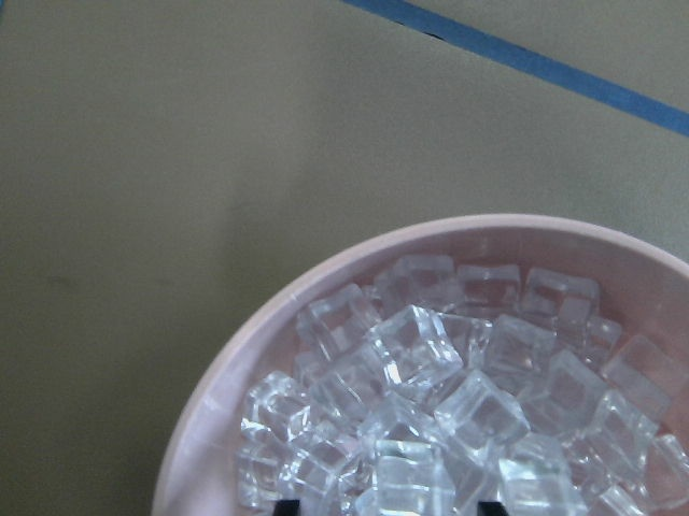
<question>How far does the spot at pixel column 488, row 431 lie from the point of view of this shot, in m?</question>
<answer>0.179 m</answer>
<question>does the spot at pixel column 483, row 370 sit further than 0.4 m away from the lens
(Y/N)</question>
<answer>N</answer>
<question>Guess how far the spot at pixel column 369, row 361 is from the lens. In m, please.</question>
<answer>0.178 m</answer>
